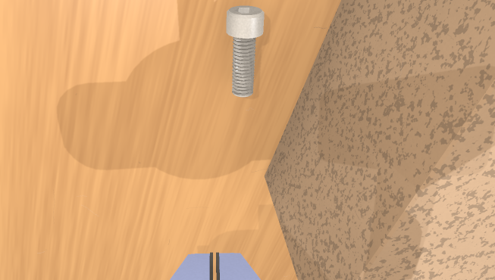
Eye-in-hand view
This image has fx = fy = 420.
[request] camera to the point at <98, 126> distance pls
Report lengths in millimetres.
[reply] 197 millimetres.
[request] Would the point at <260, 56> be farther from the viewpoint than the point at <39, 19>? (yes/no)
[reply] Yes.
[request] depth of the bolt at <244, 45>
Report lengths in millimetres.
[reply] 175 millimetres.
